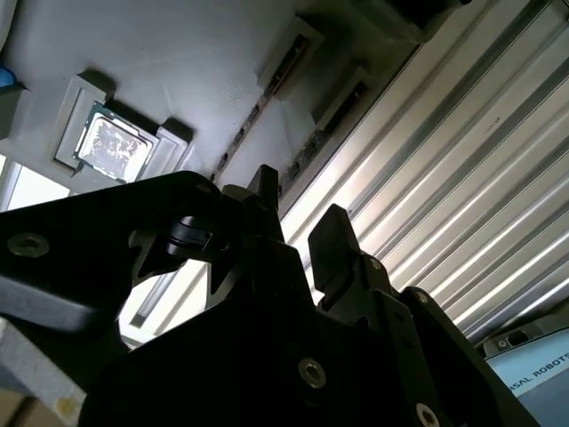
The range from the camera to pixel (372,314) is 9.2 centimeters.
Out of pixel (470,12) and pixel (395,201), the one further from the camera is pixel (395,201).
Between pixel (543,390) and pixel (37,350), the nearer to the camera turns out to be pixel (37,350).
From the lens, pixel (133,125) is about 18.8 centimeters away.
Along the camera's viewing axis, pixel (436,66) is 19.2 centimeters out.
